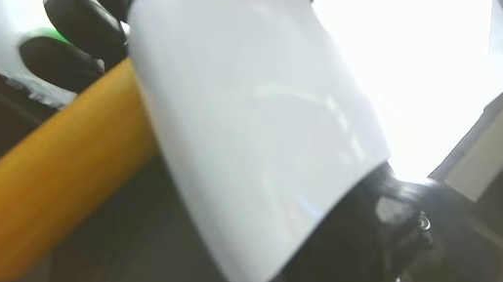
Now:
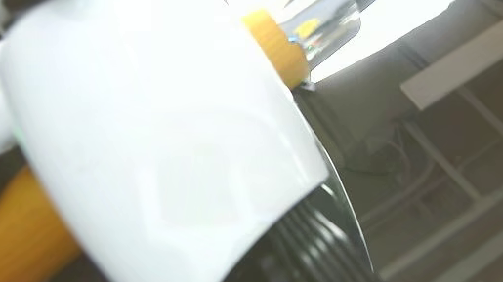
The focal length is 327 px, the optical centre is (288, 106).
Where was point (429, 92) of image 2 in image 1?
[474, 180]
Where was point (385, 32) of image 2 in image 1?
[439, 149]
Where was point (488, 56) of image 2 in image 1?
out of view
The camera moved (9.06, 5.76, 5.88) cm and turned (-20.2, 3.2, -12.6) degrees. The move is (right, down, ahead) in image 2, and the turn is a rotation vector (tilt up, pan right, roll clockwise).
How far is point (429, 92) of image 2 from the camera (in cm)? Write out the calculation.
Same point in image 1: (474, 180)
Lens distortion: too large to triangulate
Depth by eye ≈ 195.0 cm
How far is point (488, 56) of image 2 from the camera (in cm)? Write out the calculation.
Same point in image 1: out of view, so can't triangulate
Depth by eye ≈ 193.5 cm
